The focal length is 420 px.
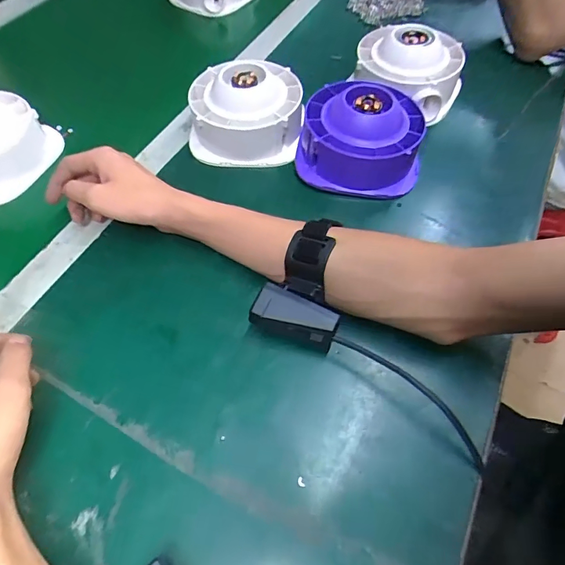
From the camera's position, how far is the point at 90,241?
424mm

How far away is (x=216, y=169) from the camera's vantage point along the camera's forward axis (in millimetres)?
481

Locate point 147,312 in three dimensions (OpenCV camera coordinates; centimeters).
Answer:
(-12.4, 2.7, 38.3)

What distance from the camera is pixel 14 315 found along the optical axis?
14.75 inches

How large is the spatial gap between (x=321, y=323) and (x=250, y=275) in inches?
3.91

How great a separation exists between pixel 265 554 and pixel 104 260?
0.294 m

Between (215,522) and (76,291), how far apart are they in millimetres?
240

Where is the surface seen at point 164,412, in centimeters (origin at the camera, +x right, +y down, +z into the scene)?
(-9.3, 10.3, 33.0)

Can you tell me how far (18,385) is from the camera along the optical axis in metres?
0.291

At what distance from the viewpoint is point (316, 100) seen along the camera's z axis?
458 millimetres

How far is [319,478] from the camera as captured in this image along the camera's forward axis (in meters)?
0.303

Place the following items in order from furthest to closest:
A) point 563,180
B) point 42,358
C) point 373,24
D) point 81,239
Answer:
1. point 563,180
2. point 373,24
3. point 81,239
4. point 42,358

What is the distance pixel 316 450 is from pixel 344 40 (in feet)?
2.192

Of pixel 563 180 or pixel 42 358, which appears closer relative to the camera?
pixel 42 358

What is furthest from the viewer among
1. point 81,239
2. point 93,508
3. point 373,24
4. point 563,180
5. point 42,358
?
point 563,180

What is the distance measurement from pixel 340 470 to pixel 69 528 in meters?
0.192

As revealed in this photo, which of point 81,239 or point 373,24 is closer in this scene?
point 81,239

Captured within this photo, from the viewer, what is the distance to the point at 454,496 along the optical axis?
295mm

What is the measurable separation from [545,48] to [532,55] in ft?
0.051

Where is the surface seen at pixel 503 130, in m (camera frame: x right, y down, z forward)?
(0.261, -0.179, 0.493)

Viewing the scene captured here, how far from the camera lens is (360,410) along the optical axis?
0.328 metres

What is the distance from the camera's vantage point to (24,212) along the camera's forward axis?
49.5 centimetres

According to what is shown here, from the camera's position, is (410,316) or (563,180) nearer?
(410,316)
